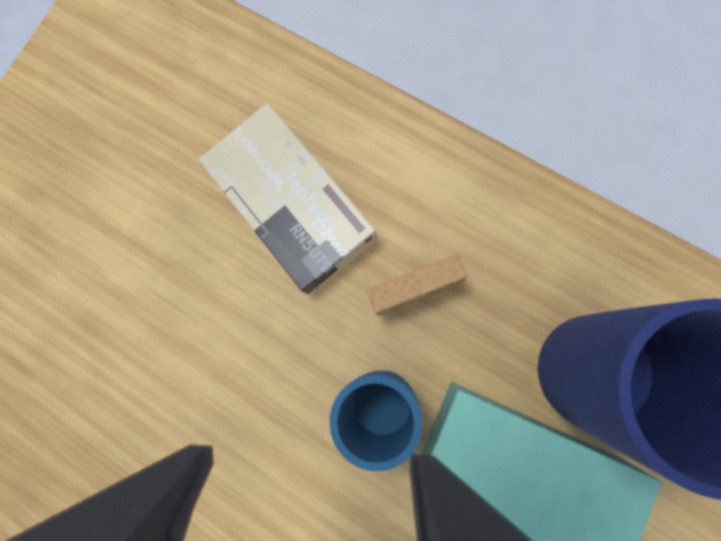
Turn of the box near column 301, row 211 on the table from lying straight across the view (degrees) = 51
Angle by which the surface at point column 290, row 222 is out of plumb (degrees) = 90
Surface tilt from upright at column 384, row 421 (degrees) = 90
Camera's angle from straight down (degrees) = 10
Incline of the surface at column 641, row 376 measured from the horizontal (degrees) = 0
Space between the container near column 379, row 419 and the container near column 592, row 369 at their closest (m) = 0.06
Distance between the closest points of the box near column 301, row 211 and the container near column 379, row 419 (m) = 0.05
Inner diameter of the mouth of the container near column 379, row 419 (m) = 0.03
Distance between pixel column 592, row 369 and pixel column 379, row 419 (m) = 0.12
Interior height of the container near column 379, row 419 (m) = 0.05
